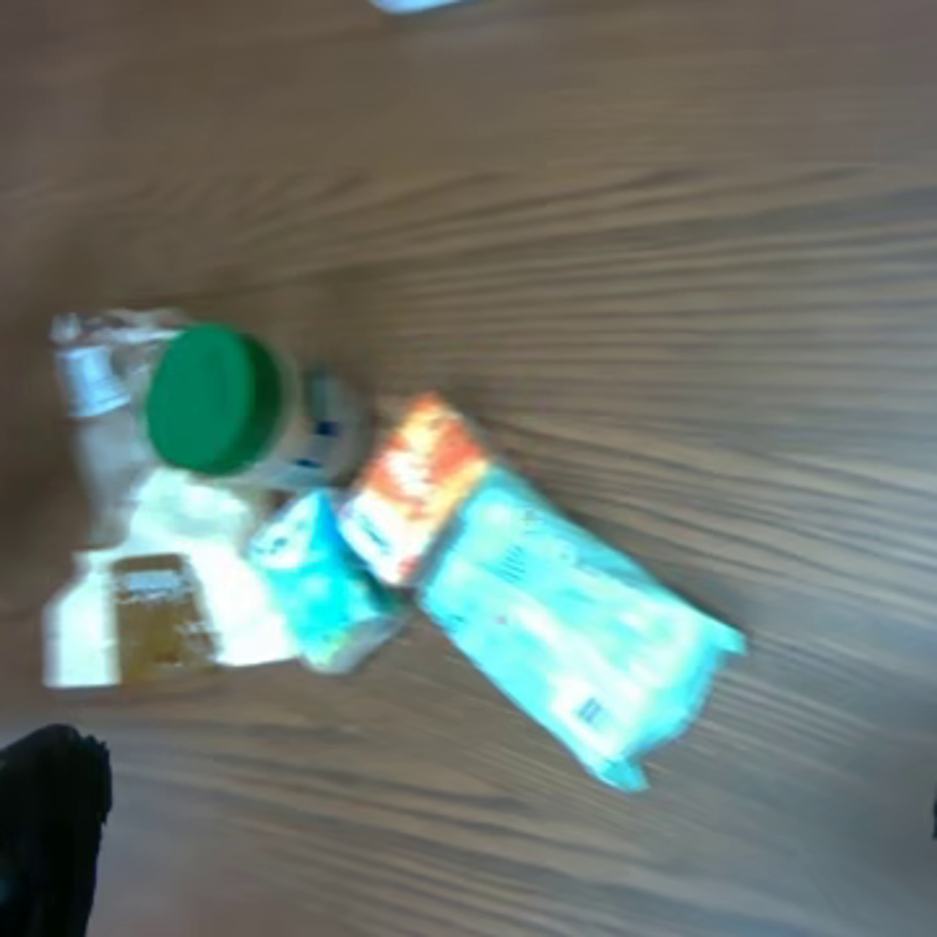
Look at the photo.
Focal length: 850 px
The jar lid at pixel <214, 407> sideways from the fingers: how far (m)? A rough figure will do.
0.14 m left
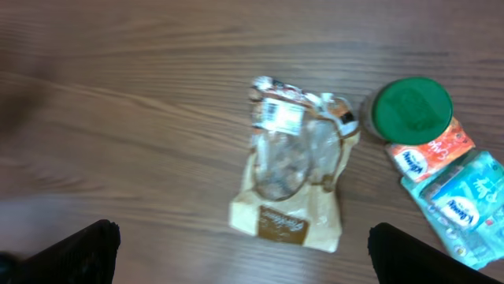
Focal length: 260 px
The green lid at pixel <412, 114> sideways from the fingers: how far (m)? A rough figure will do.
0.15 m right
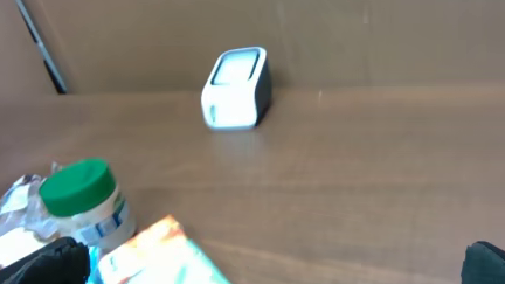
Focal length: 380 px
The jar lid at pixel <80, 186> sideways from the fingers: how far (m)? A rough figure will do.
0.19 m left
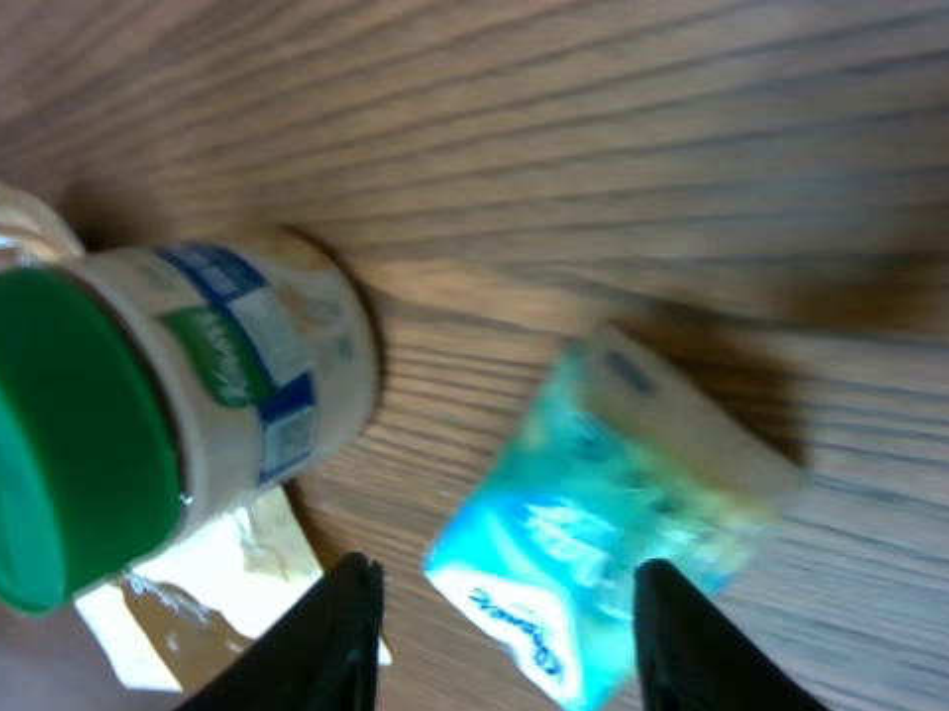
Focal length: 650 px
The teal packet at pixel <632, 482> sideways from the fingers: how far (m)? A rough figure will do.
0.02 m right
